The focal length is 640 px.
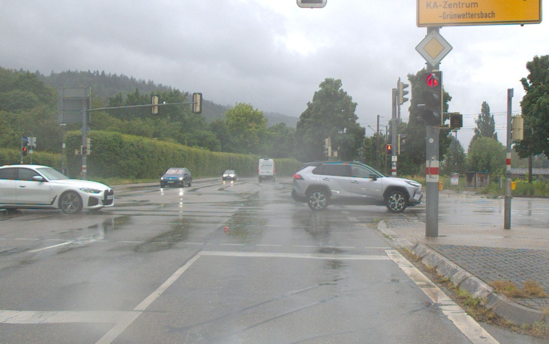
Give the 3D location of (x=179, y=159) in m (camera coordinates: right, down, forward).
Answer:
(-11.45, -1.44, 77.32)

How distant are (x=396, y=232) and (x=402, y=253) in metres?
3.68

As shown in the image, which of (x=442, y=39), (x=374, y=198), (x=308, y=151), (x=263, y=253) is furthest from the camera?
(x=308, y=151)

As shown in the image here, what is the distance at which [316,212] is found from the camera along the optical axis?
2186cm

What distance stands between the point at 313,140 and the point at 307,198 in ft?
123

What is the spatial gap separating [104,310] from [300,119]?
64.9m

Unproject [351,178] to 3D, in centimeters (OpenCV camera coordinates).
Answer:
(267, 21, 2188)

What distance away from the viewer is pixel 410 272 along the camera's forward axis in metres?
9.34

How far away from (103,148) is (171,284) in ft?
160

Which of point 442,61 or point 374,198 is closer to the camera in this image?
point 442,61

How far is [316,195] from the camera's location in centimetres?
2204

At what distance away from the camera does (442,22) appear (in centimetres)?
1349

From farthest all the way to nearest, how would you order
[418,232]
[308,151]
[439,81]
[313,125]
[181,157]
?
[181,157] > [308,151] > [313,125] > [439,81] > [418,232]

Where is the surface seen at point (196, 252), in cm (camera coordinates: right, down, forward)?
(-136, 135, 1132)

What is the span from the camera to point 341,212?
21.6m

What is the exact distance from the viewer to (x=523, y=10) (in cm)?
1312

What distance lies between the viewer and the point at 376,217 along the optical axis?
768 inches

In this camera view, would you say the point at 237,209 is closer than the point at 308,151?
Yes

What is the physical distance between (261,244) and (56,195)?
984 centimetres

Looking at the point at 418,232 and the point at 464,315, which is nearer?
the point at 464,315

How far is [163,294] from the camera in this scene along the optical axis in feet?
25.7

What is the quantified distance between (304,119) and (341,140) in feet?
42.8

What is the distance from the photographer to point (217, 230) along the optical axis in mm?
15381
